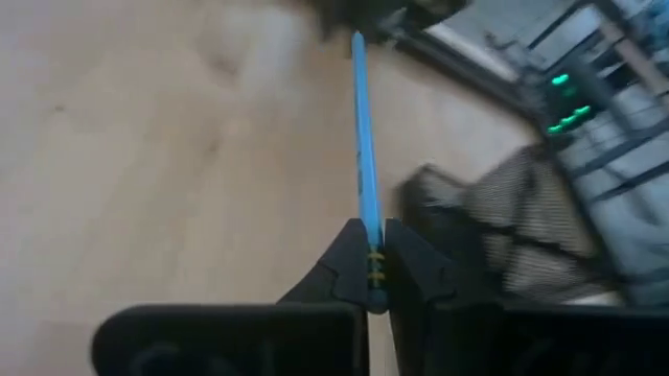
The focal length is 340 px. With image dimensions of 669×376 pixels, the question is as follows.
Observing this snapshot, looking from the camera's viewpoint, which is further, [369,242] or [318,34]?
[318,34]

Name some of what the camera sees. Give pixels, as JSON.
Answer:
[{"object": "slim light-blue plastic pen", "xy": [364, 136]}]

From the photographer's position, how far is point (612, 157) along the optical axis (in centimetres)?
265.1

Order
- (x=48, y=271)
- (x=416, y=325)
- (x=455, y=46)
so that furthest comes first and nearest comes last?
1. (x=455, y=46)
2. (x=48, y=271)
3. (x=416, y=325)

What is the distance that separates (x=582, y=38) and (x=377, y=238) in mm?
4452

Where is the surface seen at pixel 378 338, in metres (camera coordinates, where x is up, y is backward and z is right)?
(-0.100, -0.222, 0.030)

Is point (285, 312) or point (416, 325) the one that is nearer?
point (285, 312)

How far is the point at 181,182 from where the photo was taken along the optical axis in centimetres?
21.2

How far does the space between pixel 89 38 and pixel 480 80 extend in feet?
1.666

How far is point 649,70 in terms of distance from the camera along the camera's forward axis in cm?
258.3

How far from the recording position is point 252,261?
0.208 meters

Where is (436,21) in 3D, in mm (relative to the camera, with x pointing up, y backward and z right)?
(154, -313, 96)

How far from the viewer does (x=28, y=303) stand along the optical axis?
0.474ft

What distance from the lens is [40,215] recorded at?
0.164 m

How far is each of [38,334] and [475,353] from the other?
6.98 inches

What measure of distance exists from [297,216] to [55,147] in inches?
5.76

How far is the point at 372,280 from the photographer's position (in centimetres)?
8.8

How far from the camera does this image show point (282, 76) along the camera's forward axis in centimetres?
32.3
